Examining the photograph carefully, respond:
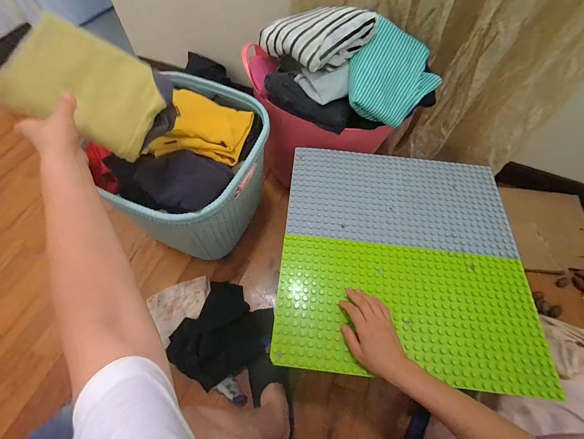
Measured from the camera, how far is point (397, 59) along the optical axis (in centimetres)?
62.6

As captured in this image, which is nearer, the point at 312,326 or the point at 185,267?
the point at 312,326

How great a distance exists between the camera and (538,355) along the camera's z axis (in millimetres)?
504

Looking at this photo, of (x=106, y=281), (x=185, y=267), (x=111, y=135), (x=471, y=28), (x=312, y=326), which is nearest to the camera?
(x=106, y=281)

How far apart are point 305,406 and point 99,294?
0.671m

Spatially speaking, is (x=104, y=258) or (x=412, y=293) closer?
(x=104, y=258)

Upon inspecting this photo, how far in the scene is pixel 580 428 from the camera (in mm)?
535

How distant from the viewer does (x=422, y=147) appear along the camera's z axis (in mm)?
926

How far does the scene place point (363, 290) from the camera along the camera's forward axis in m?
0.544

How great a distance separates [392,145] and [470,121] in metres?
0.233

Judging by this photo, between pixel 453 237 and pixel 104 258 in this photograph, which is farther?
pixel 453 237

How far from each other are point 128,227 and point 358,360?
31.62 inches

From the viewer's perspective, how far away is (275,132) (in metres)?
0.927

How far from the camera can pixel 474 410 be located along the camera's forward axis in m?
0.406

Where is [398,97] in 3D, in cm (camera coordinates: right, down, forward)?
(24.8, -28.6, 63.6)

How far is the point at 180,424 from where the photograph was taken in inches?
8.49

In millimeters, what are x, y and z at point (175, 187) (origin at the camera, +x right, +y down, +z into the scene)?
(-255, -70, 578)

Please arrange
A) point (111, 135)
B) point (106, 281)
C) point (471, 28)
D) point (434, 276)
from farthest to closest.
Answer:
point (471, 28) > point (434, 276) > point (111, 135) > point (106, 281)

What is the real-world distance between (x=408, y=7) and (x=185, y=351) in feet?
3.441

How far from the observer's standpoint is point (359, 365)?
47.5 cm

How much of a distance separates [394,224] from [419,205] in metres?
0.082

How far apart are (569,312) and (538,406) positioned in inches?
20.51

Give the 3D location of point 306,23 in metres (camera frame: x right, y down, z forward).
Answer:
(0.033, -0.457, 0.626)
